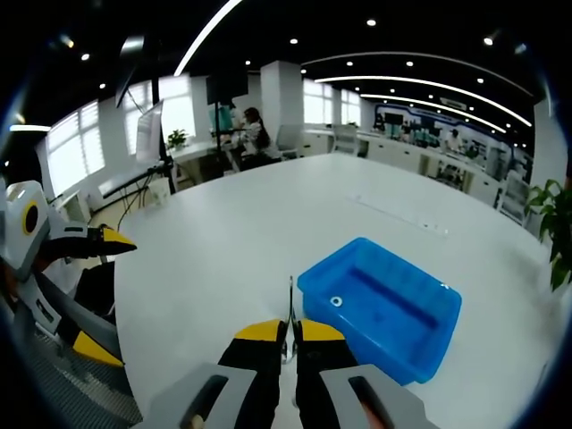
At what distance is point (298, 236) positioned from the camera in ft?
1.12

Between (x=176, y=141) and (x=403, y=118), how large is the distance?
5.27 meters

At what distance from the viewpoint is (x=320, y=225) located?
1.219 feet

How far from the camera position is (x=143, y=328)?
0.17m

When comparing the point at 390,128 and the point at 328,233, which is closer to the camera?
the point at 328,233

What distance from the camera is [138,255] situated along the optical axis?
11.64 inches

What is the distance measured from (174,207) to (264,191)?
0.892 ft

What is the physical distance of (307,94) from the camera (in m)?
4.44

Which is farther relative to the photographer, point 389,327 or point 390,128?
point 390,128

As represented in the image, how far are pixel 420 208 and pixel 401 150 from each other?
217.7cm

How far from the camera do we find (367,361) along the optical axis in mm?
139

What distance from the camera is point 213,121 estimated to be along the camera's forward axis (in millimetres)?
1551

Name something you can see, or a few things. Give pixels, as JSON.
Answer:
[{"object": "washer", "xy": [337, 301]}]

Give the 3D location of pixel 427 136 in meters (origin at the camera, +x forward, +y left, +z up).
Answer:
(3.588, -3.743, 2.488)

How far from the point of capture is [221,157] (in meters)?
1.77

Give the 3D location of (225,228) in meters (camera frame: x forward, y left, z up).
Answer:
(0.371, 0.127, 0.001)

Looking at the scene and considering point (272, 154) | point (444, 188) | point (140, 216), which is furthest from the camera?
point (272, 154)

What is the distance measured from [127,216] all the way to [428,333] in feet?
2.53
